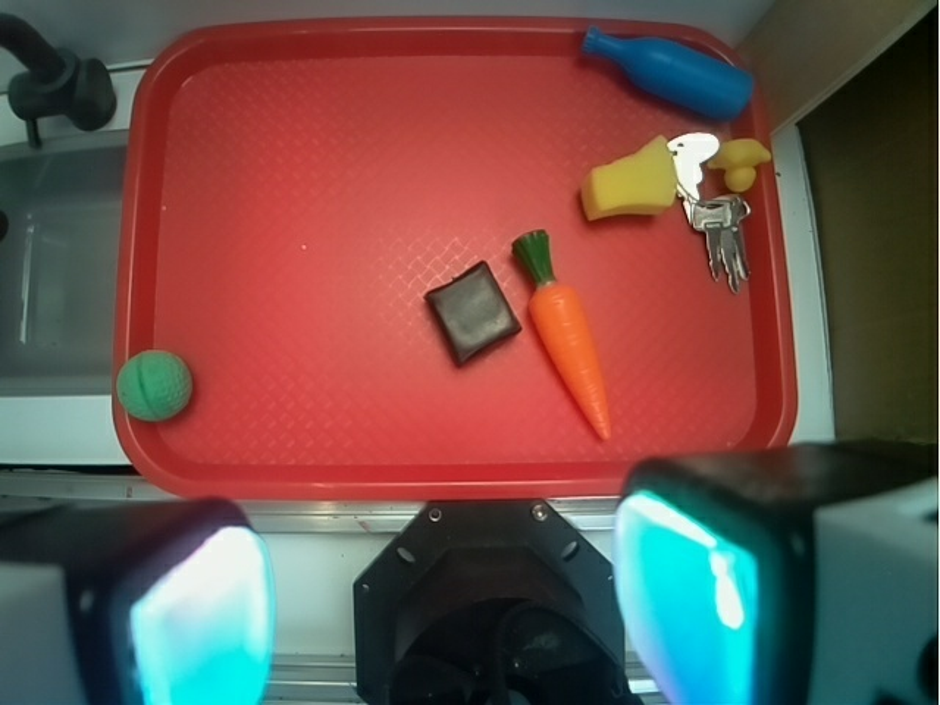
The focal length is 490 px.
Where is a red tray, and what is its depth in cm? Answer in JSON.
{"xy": [294, 132], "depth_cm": 30.9}
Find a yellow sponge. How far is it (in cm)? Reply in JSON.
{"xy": [633, 185], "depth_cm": 28.5}
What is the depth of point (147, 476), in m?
0.277
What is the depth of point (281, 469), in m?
0.287
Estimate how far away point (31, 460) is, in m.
0.298
